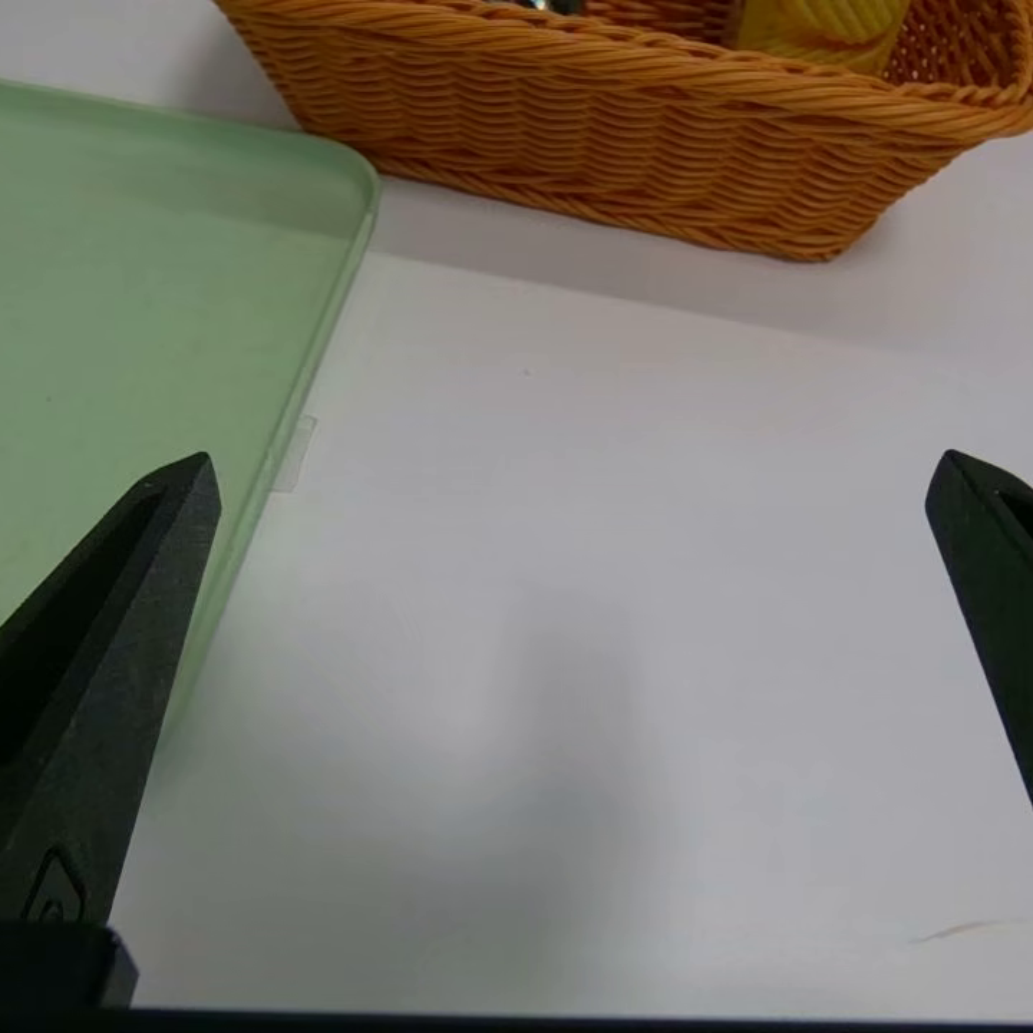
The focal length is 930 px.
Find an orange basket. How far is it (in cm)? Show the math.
Pixel: (593, 116)
Opposite edges: (306, 129), (1027, 129)
Size in pixels = 1027 - 306 = 721 px
Real size: about 25.2 cm
Distance = focal length * real size / size in pixels = 930 * 25.2 / 721 = 32.5 cm
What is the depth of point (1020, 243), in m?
0.388
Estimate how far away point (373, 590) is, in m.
0.266
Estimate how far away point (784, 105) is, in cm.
28.1
